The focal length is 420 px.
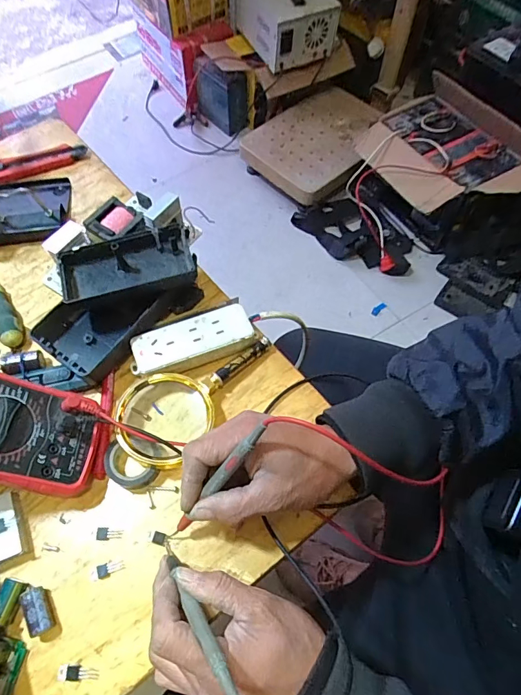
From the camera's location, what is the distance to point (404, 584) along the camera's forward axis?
1.457 ft

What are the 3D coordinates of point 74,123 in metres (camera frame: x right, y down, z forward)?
(-0.670, -0.790, 1.518)

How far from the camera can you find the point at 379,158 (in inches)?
44.17

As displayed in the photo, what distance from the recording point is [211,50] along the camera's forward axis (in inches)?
49.17

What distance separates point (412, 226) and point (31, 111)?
1321 mm

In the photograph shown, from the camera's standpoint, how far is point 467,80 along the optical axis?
1.066 metres

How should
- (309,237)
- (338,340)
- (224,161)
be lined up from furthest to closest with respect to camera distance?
(224,161) > (309,237) > (338,340)

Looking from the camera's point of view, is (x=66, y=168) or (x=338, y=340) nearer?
(x=66, y=168)

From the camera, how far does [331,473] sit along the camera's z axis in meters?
0.320

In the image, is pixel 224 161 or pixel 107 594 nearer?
pixel 107 594

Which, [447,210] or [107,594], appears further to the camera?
[447,210]

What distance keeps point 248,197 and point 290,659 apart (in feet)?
4.029

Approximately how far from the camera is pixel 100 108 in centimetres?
145.4

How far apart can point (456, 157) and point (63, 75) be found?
1.486 meters

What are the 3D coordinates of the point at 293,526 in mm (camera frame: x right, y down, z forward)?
(27, 155, 356)

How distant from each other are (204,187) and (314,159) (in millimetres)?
333

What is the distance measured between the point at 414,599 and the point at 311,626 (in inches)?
8.03

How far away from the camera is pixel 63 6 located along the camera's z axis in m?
2.118

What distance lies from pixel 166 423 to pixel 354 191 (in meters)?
1.016

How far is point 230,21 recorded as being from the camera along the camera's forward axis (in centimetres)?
128.1

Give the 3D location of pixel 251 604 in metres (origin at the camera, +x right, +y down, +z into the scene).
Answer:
(-0.007, 0.178, 0.279)

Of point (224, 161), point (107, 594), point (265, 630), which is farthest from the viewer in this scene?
point (224, 161)

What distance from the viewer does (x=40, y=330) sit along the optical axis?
0.424m
